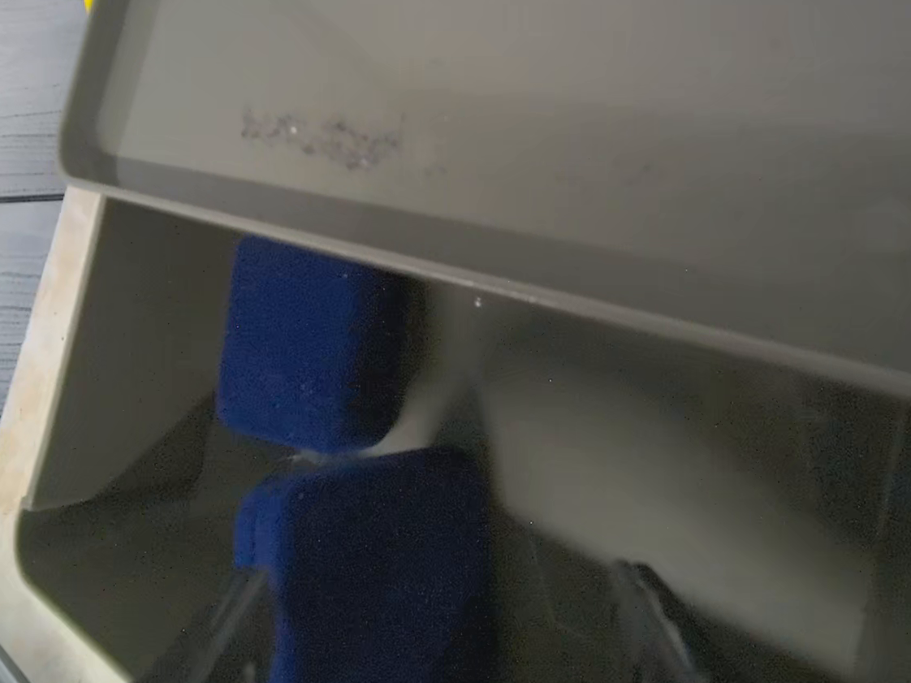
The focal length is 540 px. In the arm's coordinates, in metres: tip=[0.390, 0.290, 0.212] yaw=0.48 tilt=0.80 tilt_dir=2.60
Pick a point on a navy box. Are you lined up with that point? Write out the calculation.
Navy box: pixel (372, 554)
Going straight down, the gripper lands at: (536, 517)
Offset right in the picture ≈ -0.018 m
Offset up in the picture ≈ 0.000 m
Picture right, in the arm's axes = (cos(yaw), sin(yaw)) = (cos(0.48), sin(0.48)) = (0.887, 0.462)
Picture up, in the arm's axes = (-sin(yaw), cos(yaw)) = (-0.462, 0.887)
Move = offset right * picture right + offset up * picture up = -0.018 * (0.887, 0.462) + 0.000 * (-0.462, 0.887) = (-0.016, -0.008) m
Target = tip + move = (0.390, 0.290) + (-0.016, -0.008) = (0.374, 0.282) m
Length of the move = sqrt((-0.016)^2 + (-0.008)^2) = 0.018 m
Lined up (within 0.02 m)? 0.018 < 0.02, so yes
